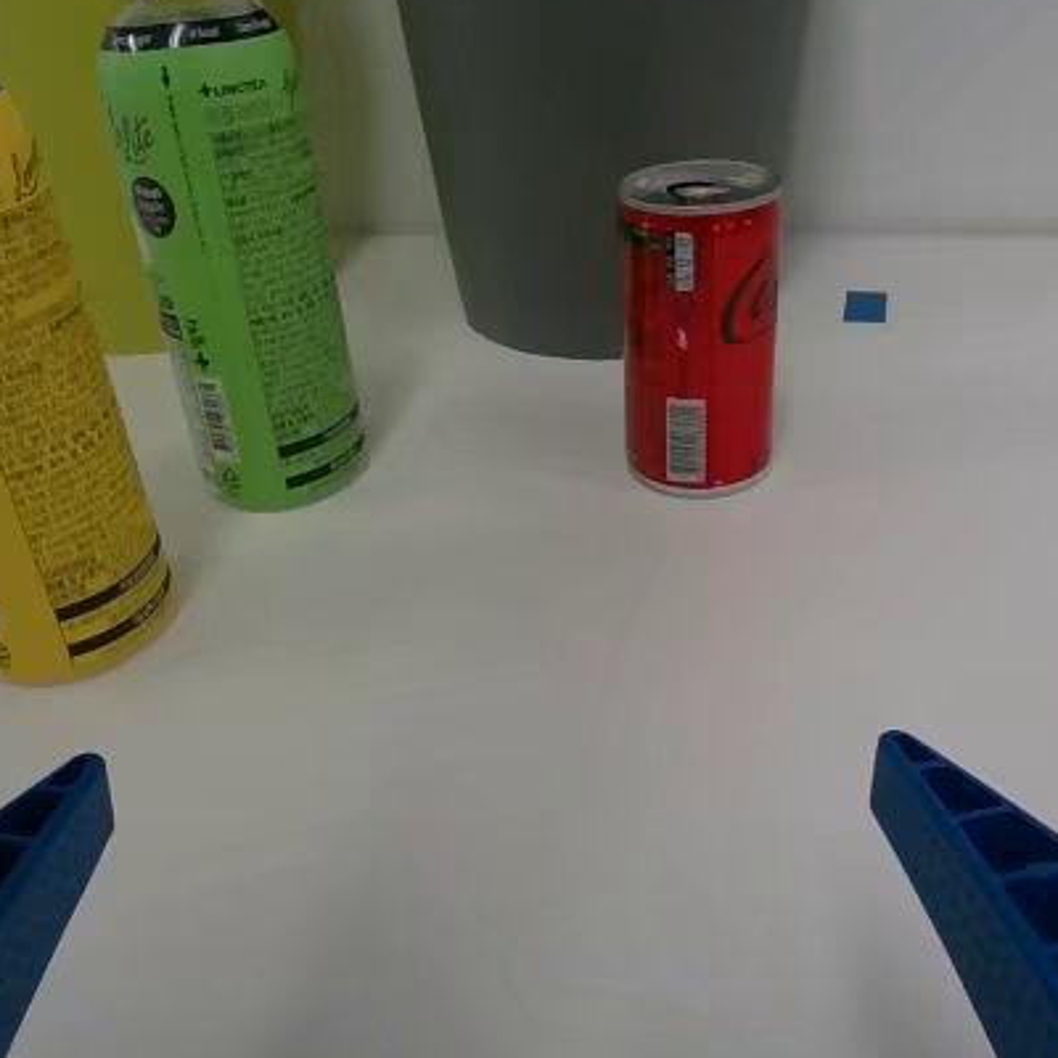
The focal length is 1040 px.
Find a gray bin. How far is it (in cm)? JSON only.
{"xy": [604, 22], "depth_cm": 38.6}
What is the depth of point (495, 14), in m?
0.40
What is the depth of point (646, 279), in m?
0.33
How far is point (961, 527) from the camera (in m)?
0.33
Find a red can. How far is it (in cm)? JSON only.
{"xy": [699, 329], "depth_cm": 32.8}
